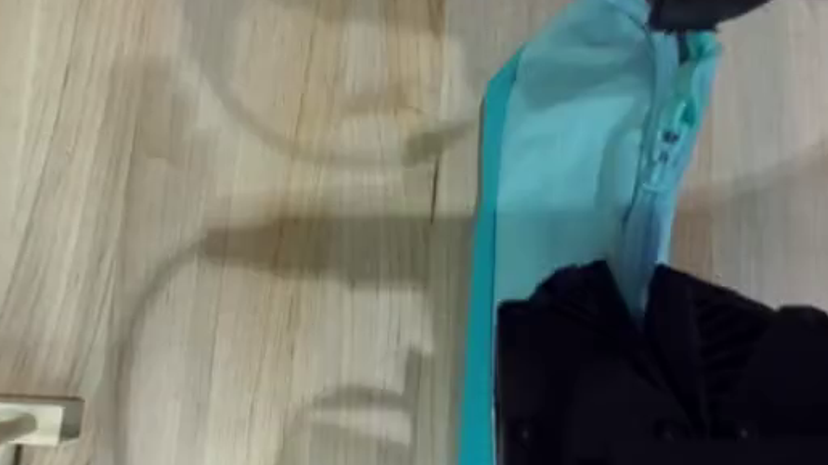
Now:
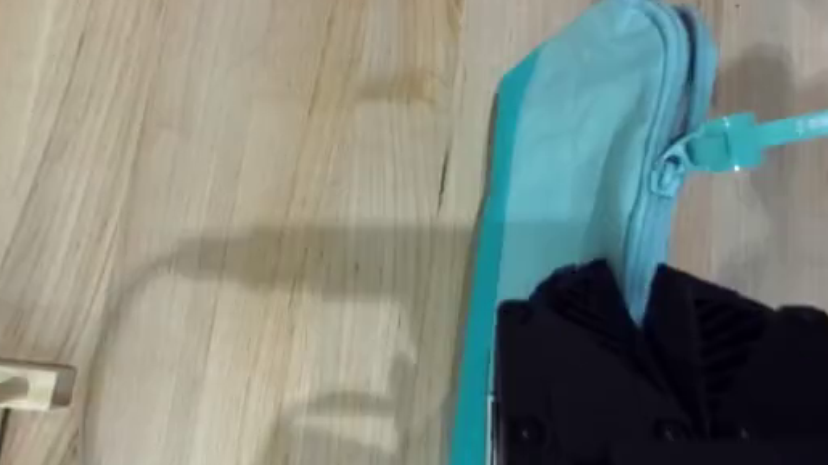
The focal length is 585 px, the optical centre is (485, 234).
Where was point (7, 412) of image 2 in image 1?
[19, 448]
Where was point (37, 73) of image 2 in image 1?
[25, 109]
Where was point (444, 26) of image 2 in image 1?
[427, 33]
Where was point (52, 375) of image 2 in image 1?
[59, 410]
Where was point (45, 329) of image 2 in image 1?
[51, 363]
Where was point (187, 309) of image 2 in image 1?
[188, 335]
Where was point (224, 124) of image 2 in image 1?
[212, 148]
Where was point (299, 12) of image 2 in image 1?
[281, 29]
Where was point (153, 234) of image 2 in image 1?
[150, 262]
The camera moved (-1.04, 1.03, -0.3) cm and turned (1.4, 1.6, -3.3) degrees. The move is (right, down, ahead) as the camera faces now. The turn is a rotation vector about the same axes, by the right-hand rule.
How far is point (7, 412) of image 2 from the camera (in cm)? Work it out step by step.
Same point in image 1: (19, 448)
Lens distortion: small
With the camera's turn undone = (19, 448) rotated by (-1.4, -1.6, 3.3) degrees = (-25, 441)
Shift in x = -25 - 7 = -32 px
Pixels from centre = -25 - 485 = -510 px
Depth = (focal length × move right - pixels from centre × move ahead) / shift = (585 × (-1.04) - (-510) × (-0.3)) / (-32) = (-608.4 - 153) / (-32) = -761.4 / (-32) = 23.8 cm
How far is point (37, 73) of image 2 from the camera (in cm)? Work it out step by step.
Same point in image 1: (25, 109)
Lens distortion: small
With the camera's turn undone = (25, 109) rotated by (-1.4, -1.6, 3.3) degrees = (8, 94)
Shift in x = 8 - 37 = -29 px
Pixels from centre = 8 - 485 = -477 px
Depth = (focal length × move right - pixels from centre × move ahead) / shift = (585 × (-1.04) - (-477) × (-0.3)) / (-29) = (-608.4 - 143.1) / (-29) = -751.5 / (-29) = 25.9 cm
